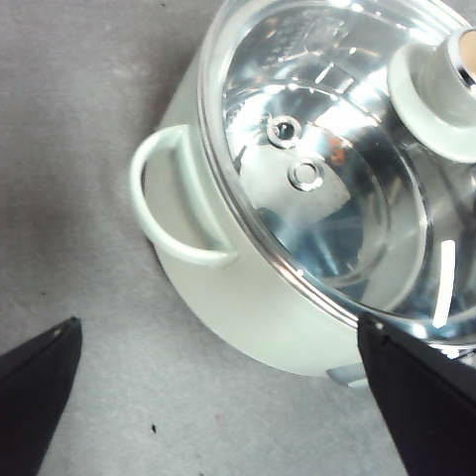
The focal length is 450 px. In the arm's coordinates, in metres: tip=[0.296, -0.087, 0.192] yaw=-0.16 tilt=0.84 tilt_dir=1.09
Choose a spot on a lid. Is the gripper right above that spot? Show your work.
Lid: pixel (373, 176)
Spot straight below the gripper: (129, 392)
Offset right in the image ≈ 0.180 m
Offset up in the image ≈ 0.170 m
Image right, in the arm's axes = (cos(yaw), sin(yaw)) = (cos(-0.16), sin(-0.16)) = (0.987, -0.159)
Image up, in the arm's axes = (-sin(yaw), cos(yaw)) = (0.159, 0.987)
Move = offset right × image right + offset up × image up = 0.180 × (0.987, -0.159) + 0.170 × (0.159, 0.987) = (0.205, 0.139) m
Target = tip + move = (0.296, -0.087) + (0.205, 0.139) = (0.501, 0.052) m
Distance to move = √(0.205² + 0.139²) = 0.248 m
Lined up (within 0.02 m)? 0.248 ≥ 0.02, so no
